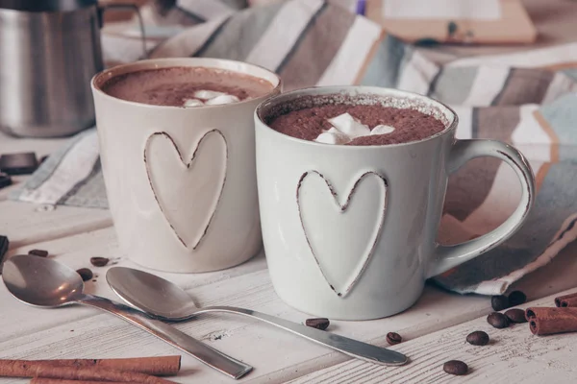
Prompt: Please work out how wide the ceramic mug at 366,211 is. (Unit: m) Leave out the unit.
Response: 0.098

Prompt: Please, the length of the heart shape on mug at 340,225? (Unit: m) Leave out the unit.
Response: 0.052

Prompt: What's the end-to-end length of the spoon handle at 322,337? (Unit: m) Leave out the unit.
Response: 0.087

